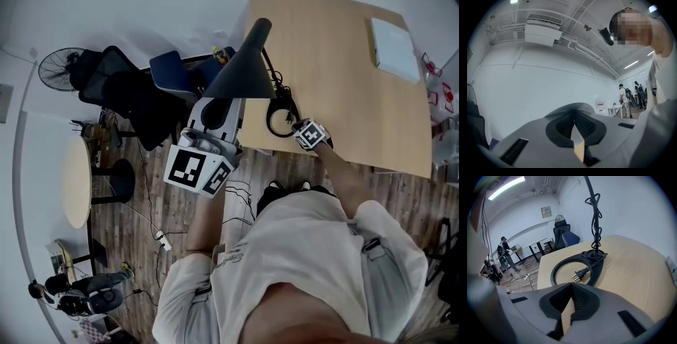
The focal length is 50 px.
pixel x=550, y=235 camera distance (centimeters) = 251
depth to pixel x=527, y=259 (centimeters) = 216
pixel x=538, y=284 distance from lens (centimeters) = 14
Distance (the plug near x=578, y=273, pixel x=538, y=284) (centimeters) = 14
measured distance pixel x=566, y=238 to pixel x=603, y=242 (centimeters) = 58
